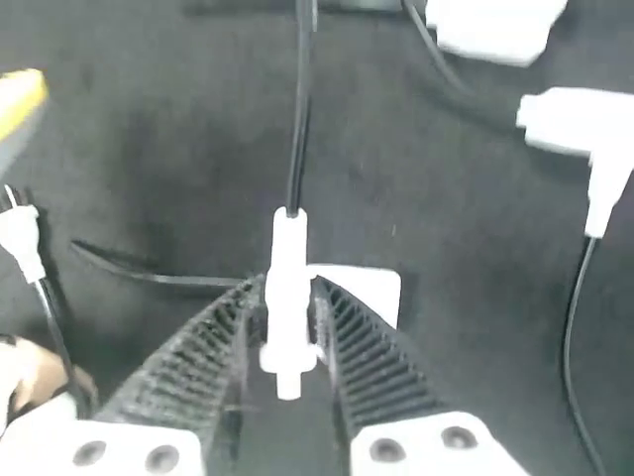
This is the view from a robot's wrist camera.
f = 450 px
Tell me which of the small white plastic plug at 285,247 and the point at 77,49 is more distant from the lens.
the point at 77,49

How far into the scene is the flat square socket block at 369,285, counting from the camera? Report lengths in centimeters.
23.5 centimeters

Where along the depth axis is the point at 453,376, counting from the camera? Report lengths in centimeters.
23.5 centimeters

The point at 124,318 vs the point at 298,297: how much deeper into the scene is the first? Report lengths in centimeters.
12.6 centimeters

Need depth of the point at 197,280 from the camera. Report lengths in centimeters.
24.6 centimeters

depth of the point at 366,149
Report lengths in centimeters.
23.9 centimeters

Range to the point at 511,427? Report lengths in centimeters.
23.2 centimeters

